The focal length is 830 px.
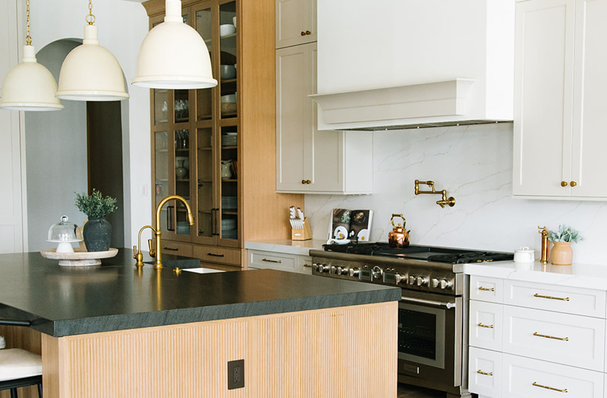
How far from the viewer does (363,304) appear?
3382 mm

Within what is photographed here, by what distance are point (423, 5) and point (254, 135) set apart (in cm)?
187

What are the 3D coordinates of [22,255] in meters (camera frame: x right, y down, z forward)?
(-1.68, 0.34, 4.95)

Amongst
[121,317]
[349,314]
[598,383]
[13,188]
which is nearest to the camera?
[121,317]

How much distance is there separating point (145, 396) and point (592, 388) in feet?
7.51

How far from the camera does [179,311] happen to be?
2.87 m

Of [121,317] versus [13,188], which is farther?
[13,188]

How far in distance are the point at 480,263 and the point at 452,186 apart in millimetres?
901

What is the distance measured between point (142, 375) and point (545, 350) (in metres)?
2.29

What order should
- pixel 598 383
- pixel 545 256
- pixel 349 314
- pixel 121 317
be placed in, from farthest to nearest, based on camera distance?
pixel 545 256, pixel 598 383, pixel 349 314, pixel 121 317

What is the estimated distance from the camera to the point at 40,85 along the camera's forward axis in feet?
14.0

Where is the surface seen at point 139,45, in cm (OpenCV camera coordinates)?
(-147, -137, 749)

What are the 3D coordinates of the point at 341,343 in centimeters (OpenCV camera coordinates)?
(16, 59, 334)

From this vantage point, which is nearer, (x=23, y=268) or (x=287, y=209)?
(x=23, y=268)

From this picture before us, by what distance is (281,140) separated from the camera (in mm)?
6371

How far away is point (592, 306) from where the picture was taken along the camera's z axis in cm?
401

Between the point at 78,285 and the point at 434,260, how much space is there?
2.13 meters

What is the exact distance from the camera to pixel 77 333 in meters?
2.66

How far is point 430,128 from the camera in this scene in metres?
5.57

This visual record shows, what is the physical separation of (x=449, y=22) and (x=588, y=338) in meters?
1.94

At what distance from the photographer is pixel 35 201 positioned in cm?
857

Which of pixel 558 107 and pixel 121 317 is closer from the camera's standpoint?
pixel 121 317

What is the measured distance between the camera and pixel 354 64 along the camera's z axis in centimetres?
541
